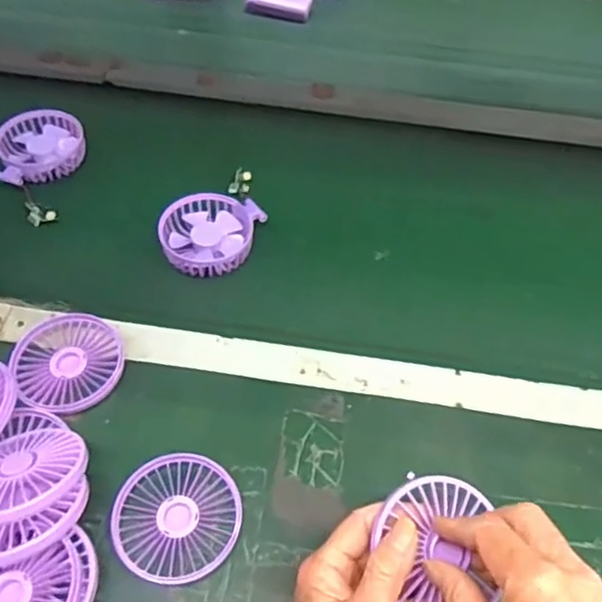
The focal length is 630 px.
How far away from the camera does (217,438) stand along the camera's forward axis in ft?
1.583

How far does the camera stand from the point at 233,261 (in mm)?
601

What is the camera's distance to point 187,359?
52.3cm

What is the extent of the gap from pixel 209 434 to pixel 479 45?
2.607ft

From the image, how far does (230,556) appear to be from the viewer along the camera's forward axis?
43.4 centimetres

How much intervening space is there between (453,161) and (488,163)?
4.7cm

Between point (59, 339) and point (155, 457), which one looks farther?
point (59, 339)

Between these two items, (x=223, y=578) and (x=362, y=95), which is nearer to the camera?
(x=223, y=578)

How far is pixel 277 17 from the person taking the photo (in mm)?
898

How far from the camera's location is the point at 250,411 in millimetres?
498

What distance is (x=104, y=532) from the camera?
1.426ft

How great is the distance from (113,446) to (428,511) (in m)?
0.237

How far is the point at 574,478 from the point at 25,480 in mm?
395

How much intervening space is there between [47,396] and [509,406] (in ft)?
1.212

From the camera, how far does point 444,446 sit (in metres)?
0.481

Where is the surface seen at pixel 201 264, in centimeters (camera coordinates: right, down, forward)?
(-9.4, -3.4, 59.8)

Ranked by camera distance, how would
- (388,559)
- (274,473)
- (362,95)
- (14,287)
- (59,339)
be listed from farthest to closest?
(362,95) > (14,287) > (59,339) > (274,473) > (388,559)

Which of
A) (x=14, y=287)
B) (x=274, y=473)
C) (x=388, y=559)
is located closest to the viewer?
(x=388, y=559)

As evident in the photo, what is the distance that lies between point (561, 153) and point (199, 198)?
516mm

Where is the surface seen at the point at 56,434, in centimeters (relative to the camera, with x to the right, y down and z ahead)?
(-17.6, 9.6, 45.2)

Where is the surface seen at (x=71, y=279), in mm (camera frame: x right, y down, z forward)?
(-261, -25, 714)

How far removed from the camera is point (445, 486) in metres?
0.399

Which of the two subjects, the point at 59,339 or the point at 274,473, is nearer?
the point at 274,473
